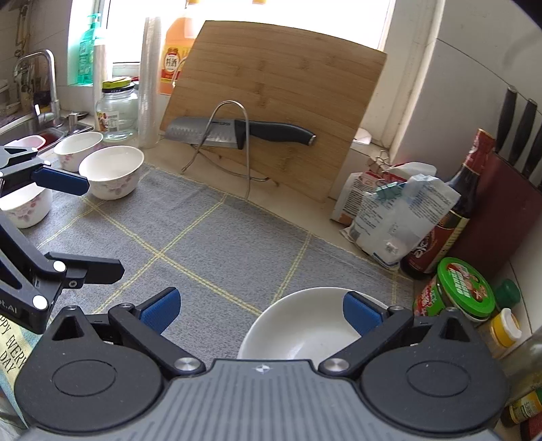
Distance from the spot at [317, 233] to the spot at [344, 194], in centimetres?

7.7

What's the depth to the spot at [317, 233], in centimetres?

37.9

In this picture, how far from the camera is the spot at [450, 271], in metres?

0.252

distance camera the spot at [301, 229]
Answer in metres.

0.377

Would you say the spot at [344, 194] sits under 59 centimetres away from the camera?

yes

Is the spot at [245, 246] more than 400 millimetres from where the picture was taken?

no

